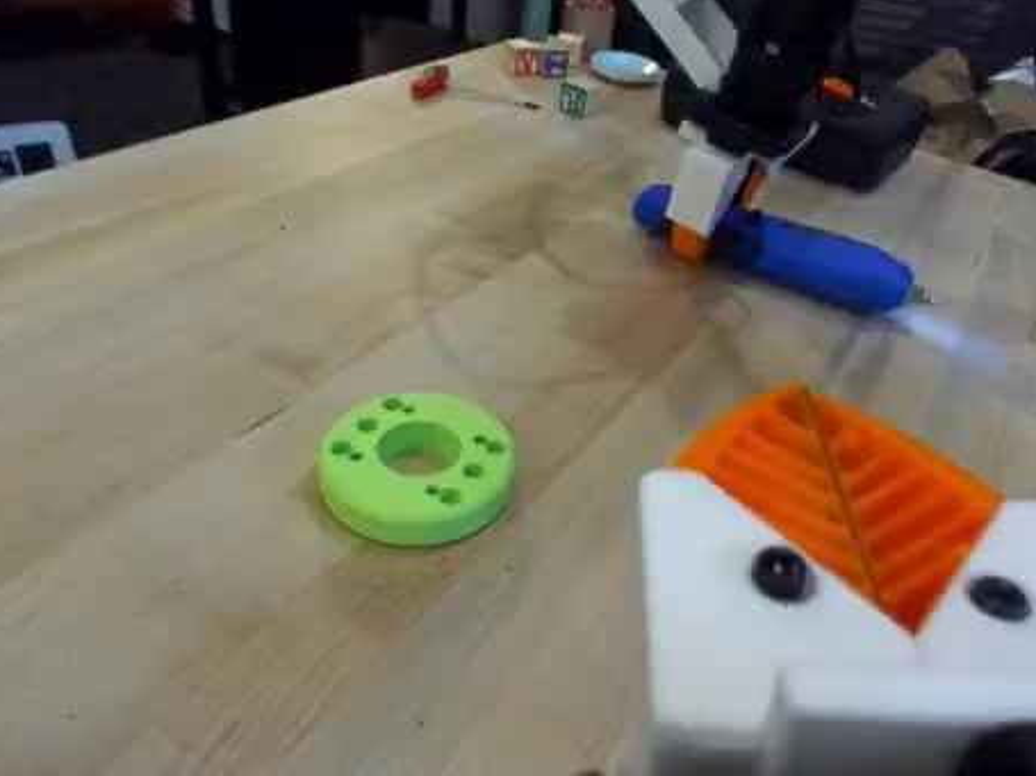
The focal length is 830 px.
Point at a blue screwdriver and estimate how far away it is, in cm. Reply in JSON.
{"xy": [816, 262], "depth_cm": 56.8}
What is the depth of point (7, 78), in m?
2.865
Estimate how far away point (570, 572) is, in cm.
36.1
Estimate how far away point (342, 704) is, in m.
0.297
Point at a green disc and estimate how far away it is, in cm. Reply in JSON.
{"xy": [415, 453], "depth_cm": 40.1}
